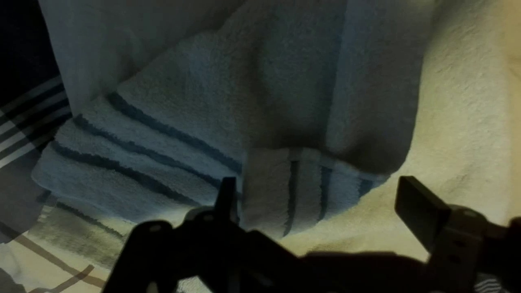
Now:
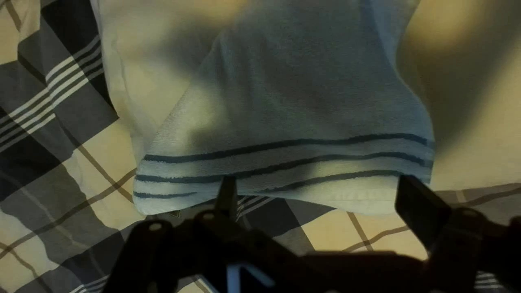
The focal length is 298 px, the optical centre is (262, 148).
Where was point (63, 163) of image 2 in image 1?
out of view
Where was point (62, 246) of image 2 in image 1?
out of view
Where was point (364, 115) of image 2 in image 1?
hidden
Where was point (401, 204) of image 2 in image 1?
on the gripper
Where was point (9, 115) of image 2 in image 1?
out of view
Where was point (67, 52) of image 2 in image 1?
out of view
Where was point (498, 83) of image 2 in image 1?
out of view
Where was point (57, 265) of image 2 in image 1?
out of view
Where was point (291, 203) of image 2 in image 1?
hidden
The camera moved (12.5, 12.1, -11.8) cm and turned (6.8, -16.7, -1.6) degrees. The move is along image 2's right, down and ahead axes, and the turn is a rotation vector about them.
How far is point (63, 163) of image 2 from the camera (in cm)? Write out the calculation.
Same point in image 1: out of view, so can't triangulate
Depth: about 44.8 cm
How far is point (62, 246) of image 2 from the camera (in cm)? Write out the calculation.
Same point in image 1: out of view, so can't triangulate
Depth: about 51.0 cm
